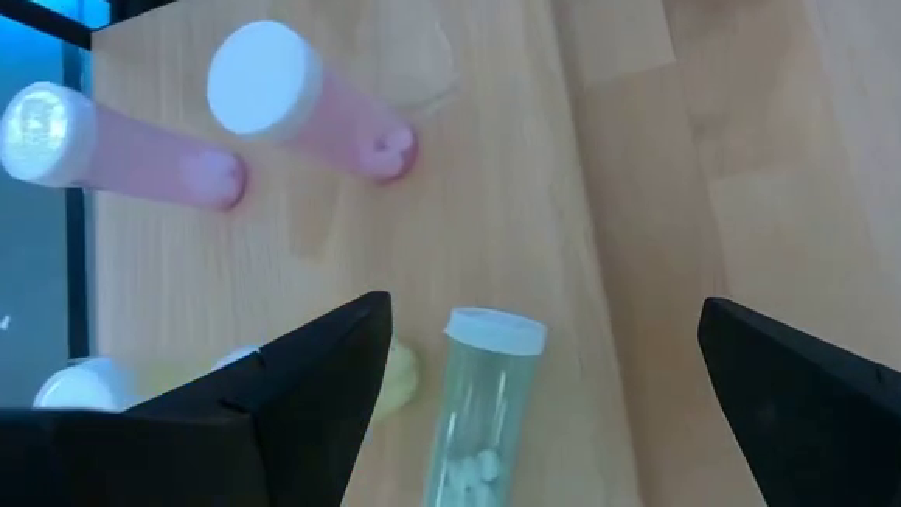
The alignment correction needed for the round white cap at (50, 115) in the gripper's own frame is 12.8 centimetres left and 3.9 centimetres up.
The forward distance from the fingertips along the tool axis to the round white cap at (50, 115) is 3.5 centimetres.
